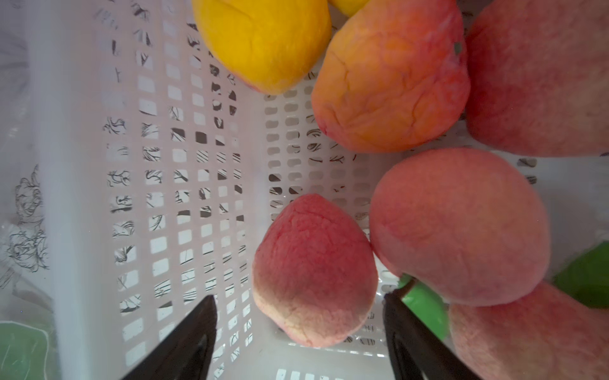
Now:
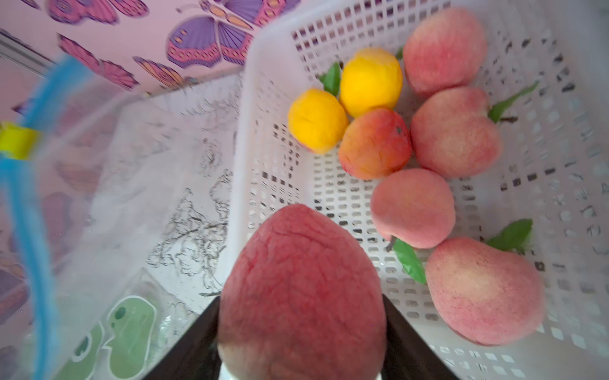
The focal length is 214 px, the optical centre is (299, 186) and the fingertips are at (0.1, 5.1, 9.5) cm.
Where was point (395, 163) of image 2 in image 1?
[435, 132]
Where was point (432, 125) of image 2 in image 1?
[558, 42]
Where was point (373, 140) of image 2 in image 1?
[406, 75]
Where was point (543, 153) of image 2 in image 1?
out of view
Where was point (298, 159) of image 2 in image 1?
[233, 102]
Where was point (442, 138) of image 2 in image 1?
[580, 80]
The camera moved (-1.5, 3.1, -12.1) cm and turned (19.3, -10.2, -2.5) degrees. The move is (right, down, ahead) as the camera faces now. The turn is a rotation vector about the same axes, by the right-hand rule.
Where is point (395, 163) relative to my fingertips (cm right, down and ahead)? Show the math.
In image 1: (435, 132)
Lens distortion: small
Without the rotation = (435, 132) rotated by (-19.3, 10.2, 2.5) degrees = (493, 211)
Shift in x = 493 - 395 = 98 px
Pixels from centre = 493 - 299 = 194 px
Depth = (focal length × move right - pixels from centre × move ahead) / shift = (214 × (-1.5) - 194 × (-12.1)) / 98 = (-321 - (-2347.4)) / 98 = 2026.4 / 98 = 20.7 cm
Right of the camera = (x - centre x) × depth / focal length = (395 - 299) × 20.7 / 214 = 9.3 cm
Down from the camera = (y - centre y) × depth / focal length = (163 - 186) × 20.7 / 214 = -2.2 cm
From the fingertips = (right, down, depth) - fingertips = (9.3, -2.2, 20.7) - (0.1, 5.1, 9.5) = (9.2, -7.3, 11.2) cm
Would the fingertips close on that exact spot? no
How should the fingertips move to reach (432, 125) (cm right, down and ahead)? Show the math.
In image 1: (558, 42)
Lens distortion: small
Without the rotation = (558, 42) rotated by (-19.3, 10.2, 2.5) degrees = (623, 120)
Shift in x = 623 - 432 = 191 px
Pixels from centre = 623 - 299 = 324 px
Depth = (focal length × move right - pixels from centre × move ahead) / shift = (214 × (-1.5) - 324 × (-12.1)) / 191 = (-321 - (-3920.4)) / 191 = 3599.4 / 191 = 18.8 cm
Right of the camera ≈ 11.7 cm
Down from the camera ≈ -5.0 cm
From the fingertips = (right, down, depth) - fingertips = (11.7, -5.0, 18.8) - (0.1, 5.1, 9.5) = (11.6, -10.1, 9.3) cm
Would the fingertips close on that exact spot? no
